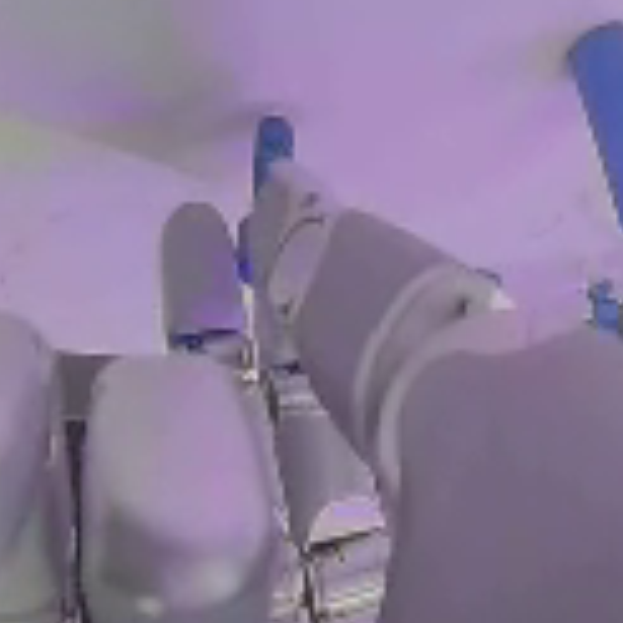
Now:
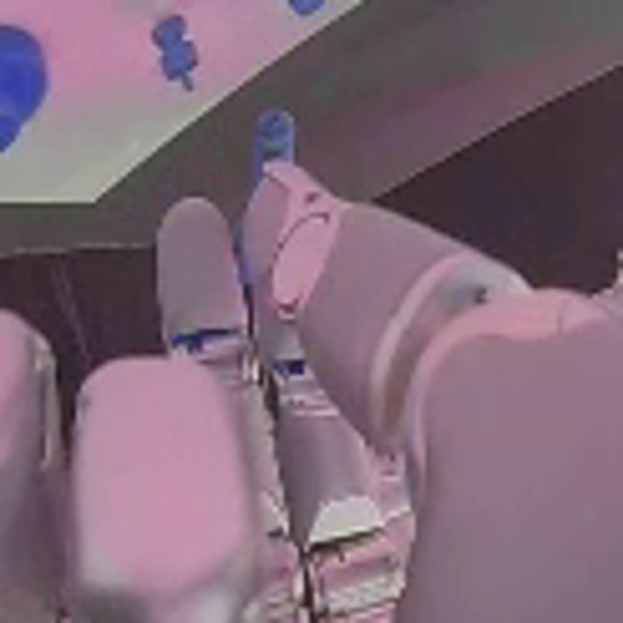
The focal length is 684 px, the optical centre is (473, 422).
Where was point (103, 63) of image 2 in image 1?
[527, 297]
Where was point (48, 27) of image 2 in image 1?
[510, 274]
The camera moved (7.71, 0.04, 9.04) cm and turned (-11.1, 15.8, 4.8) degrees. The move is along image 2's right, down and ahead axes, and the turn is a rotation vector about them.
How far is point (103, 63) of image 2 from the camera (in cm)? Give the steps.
In image 1: (527, 297)
Lens distortion: too large to triangulate
Depth by eye ≈ 24.3 cm
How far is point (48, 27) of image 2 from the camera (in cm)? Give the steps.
In image 1: (510, 274)
Lens distortion: too large to triangulate
Depth by eye ≈ 20.0 cm
